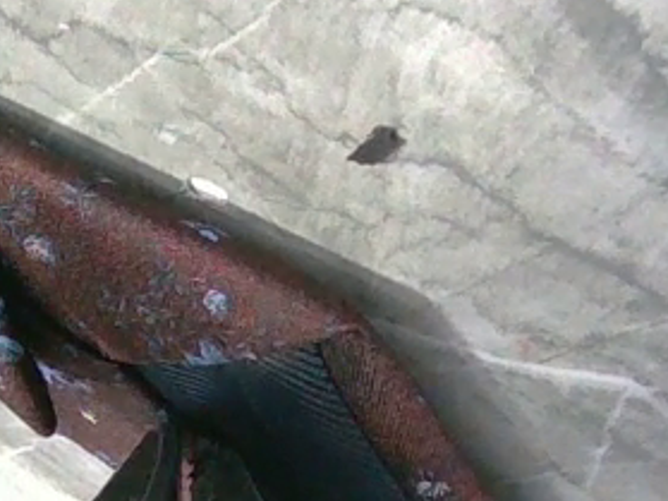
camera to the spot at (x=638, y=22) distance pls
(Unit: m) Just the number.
0.073
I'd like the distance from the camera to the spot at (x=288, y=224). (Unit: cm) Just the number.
10.6
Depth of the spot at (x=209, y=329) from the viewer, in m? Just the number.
0.113
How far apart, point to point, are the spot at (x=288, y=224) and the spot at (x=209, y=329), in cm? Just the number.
1.6
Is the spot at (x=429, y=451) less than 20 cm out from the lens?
yep
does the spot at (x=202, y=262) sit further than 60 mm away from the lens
yep
